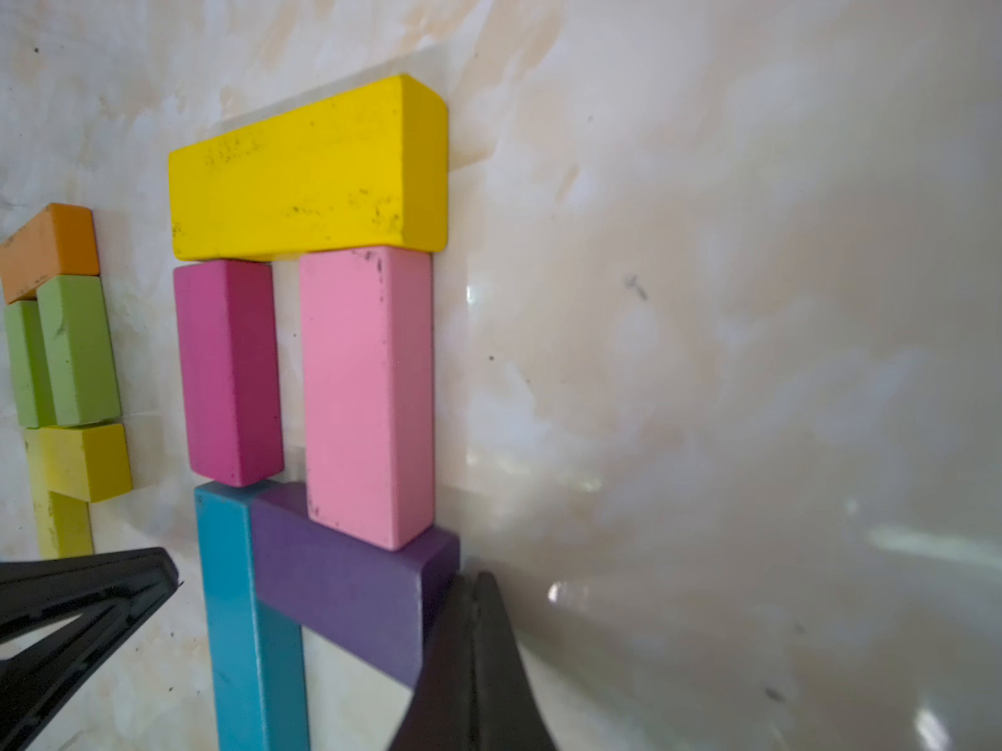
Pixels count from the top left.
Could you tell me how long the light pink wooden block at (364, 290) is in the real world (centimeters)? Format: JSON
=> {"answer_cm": 6.1}
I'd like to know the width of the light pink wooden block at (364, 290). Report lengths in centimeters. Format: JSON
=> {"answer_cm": 3.0}
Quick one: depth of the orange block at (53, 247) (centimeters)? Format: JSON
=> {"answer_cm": 18.1}
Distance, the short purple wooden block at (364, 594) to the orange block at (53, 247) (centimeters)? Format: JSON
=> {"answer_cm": 20.2}
